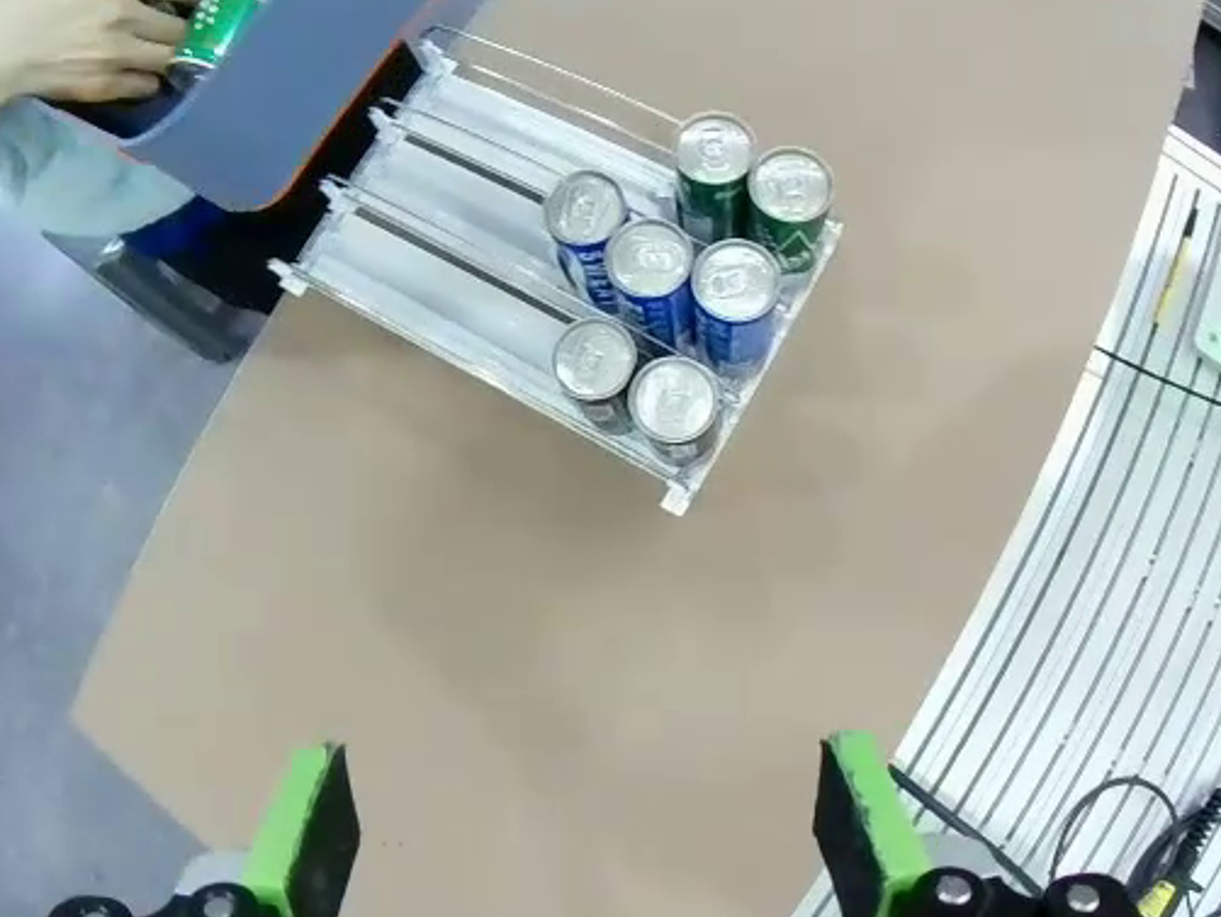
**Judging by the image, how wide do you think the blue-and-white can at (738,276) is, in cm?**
4.7 centimeters

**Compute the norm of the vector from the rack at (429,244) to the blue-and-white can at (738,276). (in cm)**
29.0 centimeters

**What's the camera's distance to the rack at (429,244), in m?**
0.679 meters

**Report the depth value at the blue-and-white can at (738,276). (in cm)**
49.7 centimeters

